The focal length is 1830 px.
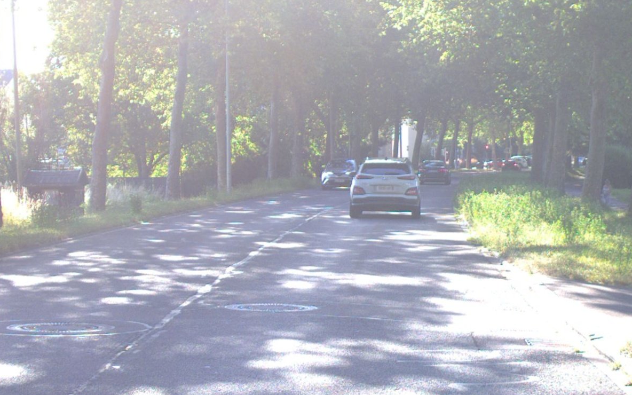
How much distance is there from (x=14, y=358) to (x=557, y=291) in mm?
8263

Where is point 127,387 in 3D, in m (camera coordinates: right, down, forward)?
(-1.25, 1.26, 12.22)

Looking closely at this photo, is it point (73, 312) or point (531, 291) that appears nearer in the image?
point (73, 312)

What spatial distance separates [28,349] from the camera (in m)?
14.6

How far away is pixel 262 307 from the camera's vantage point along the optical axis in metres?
19.0

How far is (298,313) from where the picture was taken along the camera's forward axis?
18365 mm

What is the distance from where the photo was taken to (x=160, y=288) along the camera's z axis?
71.1 ft

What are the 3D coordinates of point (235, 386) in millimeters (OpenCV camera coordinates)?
(-539, 1260, 12294)

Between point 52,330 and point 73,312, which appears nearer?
point 52,330

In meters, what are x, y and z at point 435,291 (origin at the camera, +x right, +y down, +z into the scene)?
(1.36, 1.06, 20.90)

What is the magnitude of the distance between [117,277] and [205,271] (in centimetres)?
166

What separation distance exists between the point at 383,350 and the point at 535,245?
14261mm

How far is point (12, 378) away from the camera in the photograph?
41.8ft

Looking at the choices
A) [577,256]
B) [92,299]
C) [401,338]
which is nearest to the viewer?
[401,338]

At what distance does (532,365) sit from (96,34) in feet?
165

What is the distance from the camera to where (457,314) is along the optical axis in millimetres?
18062

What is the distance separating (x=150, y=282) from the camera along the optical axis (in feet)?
74.3

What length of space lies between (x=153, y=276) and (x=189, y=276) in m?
0.45

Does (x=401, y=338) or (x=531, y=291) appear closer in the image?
(x=401, y=338)

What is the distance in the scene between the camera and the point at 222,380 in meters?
12.7

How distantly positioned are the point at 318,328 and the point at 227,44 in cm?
5716

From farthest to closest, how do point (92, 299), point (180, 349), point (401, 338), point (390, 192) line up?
1. point (390, 192)
2. point (92, 299)
3. point (401, 338)
4. point (180, 349)

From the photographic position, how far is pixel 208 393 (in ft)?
39.4
